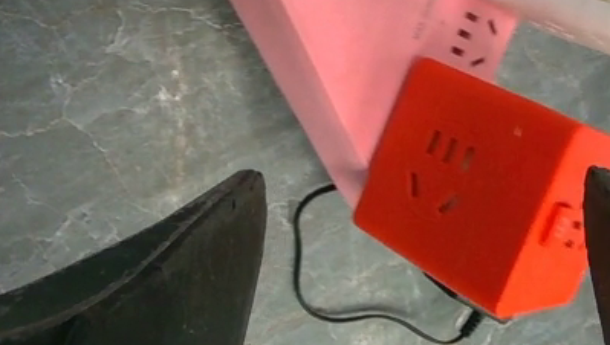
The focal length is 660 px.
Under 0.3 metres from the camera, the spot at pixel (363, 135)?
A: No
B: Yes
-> B: Yes
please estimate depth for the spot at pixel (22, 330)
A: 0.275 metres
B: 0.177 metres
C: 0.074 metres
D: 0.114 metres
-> C: 0.074 metres
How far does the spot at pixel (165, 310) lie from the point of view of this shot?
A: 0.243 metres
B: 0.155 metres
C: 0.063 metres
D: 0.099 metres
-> D: 0.099 metres
